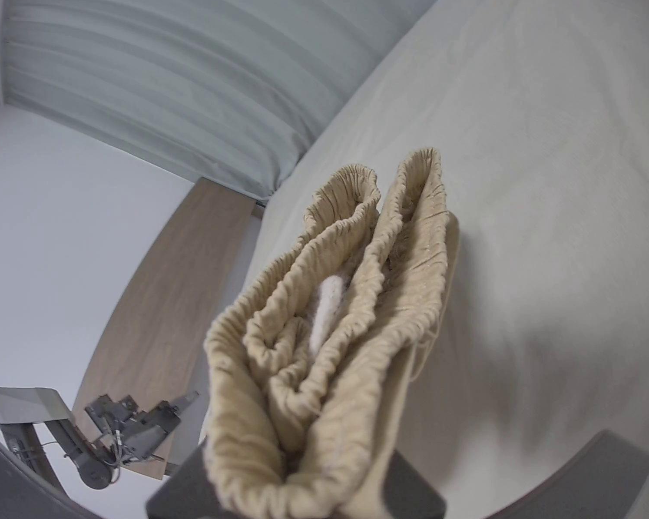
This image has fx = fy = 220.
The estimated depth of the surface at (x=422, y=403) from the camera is 18 cm.
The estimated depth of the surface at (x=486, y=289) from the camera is 18 cm.
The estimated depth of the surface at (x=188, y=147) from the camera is 109 cm.
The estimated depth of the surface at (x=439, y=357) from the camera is 19 cm.
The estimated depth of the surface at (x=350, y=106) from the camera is 84 cm.
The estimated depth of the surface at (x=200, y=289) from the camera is 92 cm.
